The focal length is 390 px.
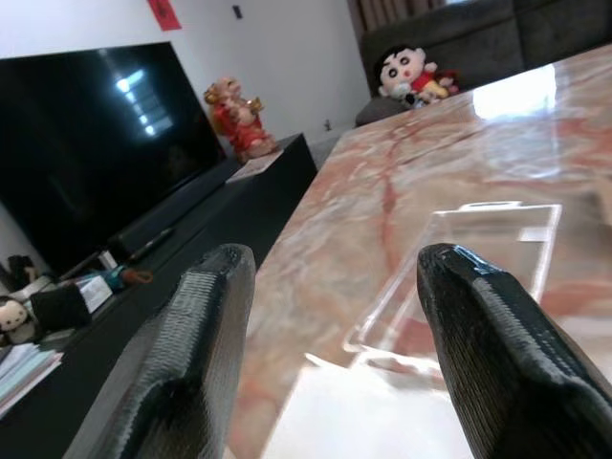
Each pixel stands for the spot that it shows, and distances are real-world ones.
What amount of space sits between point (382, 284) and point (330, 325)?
57 mm

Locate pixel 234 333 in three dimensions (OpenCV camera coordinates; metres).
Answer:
(-0.014, 0.020, 0.074)

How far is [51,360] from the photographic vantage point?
78.3 cm

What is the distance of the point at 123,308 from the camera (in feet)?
3.149

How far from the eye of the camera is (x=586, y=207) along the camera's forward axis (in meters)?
0.310

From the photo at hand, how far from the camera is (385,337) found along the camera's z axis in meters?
0.267

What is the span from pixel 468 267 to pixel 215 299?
1.97 inches

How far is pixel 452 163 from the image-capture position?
505 mm

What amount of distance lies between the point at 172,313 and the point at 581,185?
387 mm

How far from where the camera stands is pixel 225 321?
6.7 centimetres

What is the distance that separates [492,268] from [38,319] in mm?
1115

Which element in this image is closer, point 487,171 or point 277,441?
point 277,441

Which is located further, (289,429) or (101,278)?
(101,278)

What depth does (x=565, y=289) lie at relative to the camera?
24.7cm

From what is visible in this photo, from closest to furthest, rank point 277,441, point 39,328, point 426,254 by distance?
1. point 426,254
2. point 277,441
3. point 39,328

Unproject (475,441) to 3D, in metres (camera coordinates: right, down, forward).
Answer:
(0.031, 0.040, 0.072)

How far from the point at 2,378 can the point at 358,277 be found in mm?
774

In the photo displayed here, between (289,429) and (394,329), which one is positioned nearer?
(289,429)

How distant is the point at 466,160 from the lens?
50.1cm

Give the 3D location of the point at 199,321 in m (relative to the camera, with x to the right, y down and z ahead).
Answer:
(-0.017, 0.015, 0.062)

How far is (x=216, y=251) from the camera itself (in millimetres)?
87

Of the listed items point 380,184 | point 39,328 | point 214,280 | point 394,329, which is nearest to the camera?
point 214,280

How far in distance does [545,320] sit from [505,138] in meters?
0.524
